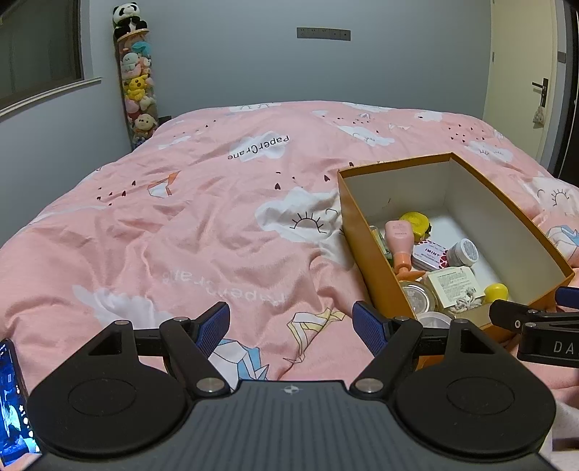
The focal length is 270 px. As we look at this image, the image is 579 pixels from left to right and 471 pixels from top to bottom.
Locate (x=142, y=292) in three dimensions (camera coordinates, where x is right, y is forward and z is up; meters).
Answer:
(-0.184, 0.295, -0.064)

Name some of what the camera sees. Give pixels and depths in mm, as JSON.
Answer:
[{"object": "pink quilt", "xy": [217, 232], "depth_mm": 405}]

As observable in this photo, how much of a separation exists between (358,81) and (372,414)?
2.31 metres

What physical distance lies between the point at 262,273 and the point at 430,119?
1.13 metres

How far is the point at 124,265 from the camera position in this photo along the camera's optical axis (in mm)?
312

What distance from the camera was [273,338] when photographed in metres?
0.29

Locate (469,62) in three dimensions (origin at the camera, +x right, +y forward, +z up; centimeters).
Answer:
(164.7, 165.0, 164.9)

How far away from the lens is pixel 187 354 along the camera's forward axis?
0.241ft

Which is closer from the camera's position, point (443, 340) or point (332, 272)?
point (443, 340)

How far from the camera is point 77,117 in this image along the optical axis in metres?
1.16

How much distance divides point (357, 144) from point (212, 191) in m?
0.43

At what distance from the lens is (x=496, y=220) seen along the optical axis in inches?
12.09

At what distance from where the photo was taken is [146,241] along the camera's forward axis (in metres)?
0.37

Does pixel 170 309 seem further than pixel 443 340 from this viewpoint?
Yes

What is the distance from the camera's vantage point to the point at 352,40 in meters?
1.65

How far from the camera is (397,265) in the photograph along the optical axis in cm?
35.0

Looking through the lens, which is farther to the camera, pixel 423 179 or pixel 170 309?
pixel 423 179

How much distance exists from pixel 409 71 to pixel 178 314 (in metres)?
2.41
